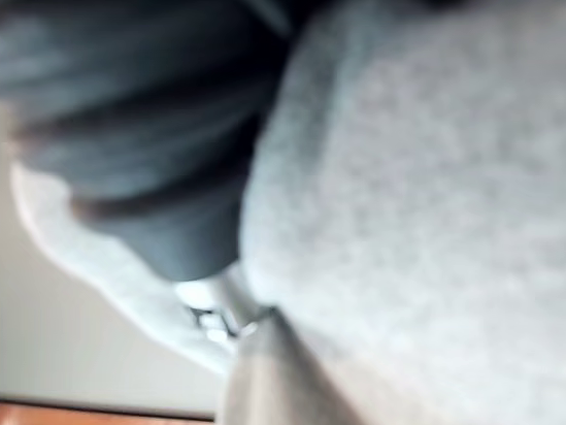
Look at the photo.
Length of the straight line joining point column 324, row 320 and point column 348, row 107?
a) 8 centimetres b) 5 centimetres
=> b)
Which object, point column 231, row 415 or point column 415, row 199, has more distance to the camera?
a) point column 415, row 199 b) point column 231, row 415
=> b)
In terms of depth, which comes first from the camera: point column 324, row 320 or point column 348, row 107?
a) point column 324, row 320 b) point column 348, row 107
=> b)
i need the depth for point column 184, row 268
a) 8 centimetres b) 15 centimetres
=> a)
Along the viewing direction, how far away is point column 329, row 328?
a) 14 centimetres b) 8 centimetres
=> b)
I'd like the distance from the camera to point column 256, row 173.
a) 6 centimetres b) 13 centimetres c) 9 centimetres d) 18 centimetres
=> a)
